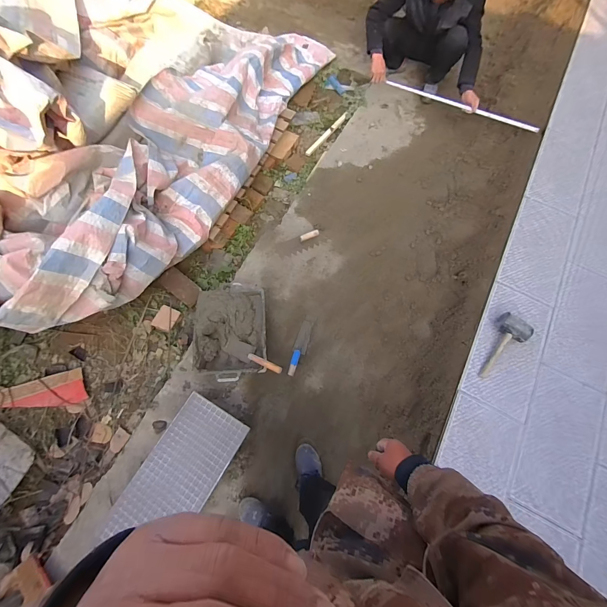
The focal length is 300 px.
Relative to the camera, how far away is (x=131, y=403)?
1.422m

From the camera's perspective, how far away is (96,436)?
4.480ft

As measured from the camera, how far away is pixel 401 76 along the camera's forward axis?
7.309ft

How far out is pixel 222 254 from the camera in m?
1.719

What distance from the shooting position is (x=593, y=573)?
112.2cm

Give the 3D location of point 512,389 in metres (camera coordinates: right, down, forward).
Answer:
(0.914, 0.376, 1.332)

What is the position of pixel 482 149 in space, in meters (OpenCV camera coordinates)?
(1.128, -0.967, 1.916)

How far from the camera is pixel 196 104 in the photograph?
1.611m

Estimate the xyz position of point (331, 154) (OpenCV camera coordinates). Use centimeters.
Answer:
(17.8, -94.8, 194.0)

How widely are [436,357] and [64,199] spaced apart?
5.931ft

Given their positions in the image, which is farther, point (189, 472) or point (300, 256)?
point (300, 256)

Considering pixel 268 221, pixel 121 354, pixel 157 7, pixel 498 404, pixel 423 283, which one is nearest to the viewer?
pixel 498 404

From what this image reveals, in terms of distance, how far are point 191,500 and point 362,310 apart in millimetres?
1103

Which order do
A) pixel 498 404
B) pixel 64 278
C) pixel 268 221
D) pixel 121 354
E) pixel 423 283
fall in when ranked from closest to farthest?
pixel 64 278 < pixel 498 404 < pixel 121 354 < pixel 423 283 < pixel 268 221

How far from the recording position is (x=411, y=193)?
6.123 ft

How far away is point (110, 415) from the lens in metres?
1.393

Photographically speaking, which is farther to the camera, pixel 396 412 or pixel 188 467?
pixel 396 412

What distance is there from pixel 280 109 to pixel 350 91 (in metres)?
0.601

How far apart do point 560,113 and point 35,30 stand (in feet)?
9.572

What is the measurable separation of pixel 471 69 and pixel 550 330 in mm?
1555

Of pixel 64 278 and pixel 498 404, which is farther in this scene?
pixel 498 404

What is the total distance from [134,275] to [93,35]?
55.61 inches

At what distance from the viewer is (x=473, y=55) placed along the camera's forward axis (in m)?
1.762
